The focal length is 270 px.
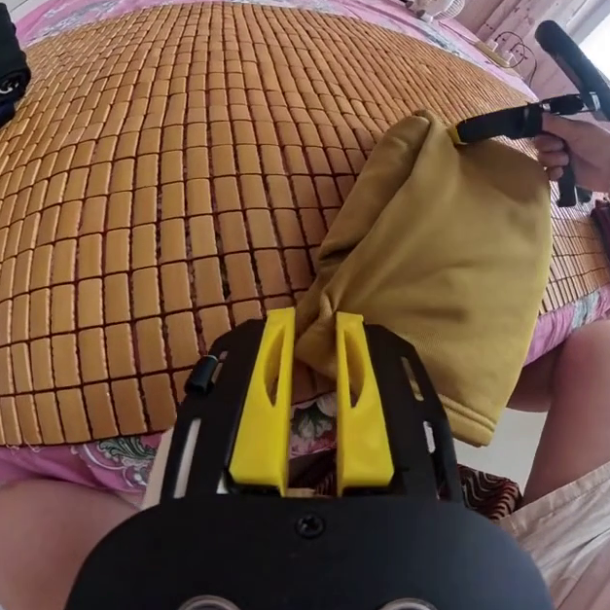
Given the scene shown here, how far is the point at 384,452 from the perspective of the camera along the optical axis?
0.212 ft

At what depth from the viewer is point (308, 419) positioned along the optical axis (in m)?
0.225

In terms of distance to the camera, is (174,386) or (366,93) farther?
(366,93)

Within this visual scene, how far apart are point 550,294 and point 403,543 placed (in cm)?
50.8

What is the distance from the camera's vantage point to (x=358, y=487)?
0.195 feet

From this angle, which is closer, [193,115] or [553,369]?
[193,115]

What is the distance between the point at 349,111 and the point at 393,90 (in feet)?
0.566

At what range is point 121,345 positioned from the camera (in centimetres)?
19.7

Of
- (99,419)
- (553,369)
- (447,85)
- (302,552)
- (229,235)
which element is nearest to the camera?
(302,552)

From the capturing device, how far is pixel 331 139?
0.321 m

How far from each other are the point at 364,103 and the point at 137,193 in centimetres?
37.8

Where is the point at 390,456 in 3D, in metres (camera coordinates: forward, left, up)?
(0.063, -0.022, -0.040)

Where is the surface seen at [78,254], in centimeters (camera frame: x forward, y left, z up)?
(20.6, 21.6, 4.8)

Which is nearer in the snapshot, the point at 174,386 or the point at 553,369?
the point at 174,386

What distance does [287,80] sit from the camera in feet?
1.153

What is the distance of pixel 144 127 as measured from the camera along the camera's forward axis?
0.857 feet

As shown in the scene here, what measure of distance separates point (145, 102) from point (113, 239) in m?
0.225

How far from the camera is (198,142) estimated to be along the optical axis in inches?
10.61

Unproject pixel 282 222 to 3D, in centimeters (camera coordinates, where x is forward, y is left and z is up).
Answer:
(26.4, 2.3, 8.2)

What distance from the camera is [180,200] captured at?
24.5cm

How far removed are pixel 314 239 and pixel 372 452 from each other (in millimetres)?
229

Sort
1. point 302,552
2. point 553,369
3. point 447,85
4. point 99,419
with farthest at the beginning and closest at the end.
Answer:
point 447,85 → point 553,369 → point 99,419 → point 302,552

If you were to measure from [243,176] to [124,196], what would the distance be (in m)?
0.128
